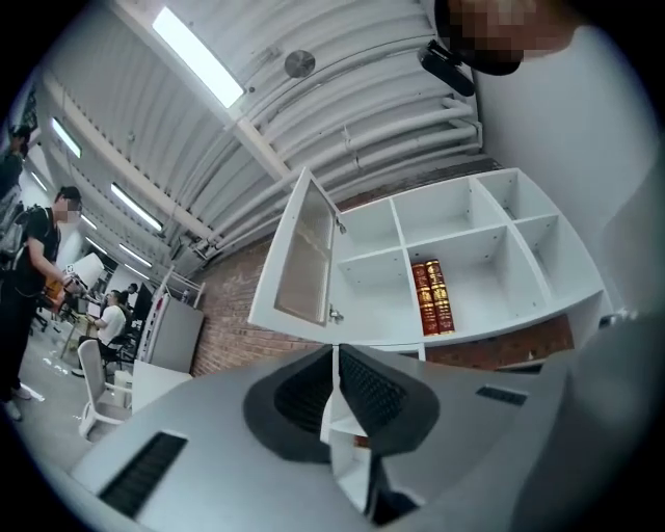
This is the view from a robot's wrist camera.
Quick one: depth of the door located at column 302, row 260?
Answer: 0.46 m
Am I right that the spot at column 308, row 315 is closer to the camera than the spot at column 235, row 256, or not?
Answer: Yes
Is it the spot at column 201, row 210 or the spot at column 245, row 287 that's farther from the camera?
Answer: The spot at column 201, row 210
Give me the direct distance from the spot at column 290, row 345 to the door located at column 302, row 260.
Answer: 0.73 m
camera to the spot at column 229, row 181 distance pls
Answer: 1.69 m
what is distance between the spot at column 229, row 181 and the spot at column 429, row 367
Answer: 2.45 m
